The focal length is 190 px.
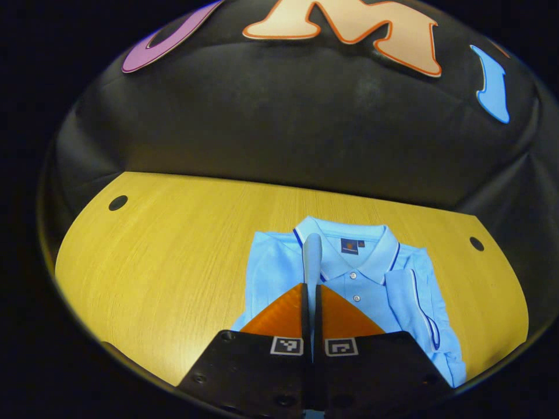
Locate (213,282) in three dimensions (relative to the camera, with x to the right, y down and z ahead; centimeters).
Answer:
(-8.0, 9.3, 19.1)

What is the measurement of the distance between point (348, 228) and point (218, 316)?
21.7 centimetres

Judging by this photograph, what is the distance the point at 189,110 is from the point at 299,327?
369 millimetres

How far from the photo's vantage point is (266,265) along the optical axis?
0.20 meters

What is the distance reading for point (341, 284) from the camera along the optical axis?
0.611ft

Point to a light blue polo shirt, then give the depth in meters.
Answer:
(362, 285), 0.184 meters

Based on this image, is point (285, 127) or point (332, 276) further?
point (285, 127)

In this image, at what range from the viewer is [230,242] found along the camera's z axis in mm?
242

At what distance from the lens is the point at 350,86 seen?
206mm

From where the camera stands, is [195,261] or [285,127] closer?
[195,261]

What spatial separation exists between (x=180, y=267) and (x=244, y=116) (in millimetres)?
267

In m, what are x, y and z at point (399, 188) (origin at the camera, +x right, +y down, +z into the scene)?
(0.244, -0.052, 0.322)

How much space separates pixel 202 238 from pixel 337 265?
184 millimetres

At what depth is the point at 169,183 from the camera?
1.160ft

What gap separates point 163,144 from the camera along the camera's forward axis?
1.027 feet

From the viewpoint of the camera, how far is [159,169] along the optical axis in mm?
362

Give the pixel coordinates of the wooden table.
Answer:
[175,262]

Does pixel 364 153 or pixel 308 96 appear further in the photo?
pixel 364 153

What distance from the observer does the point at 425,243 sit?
243 millimetres
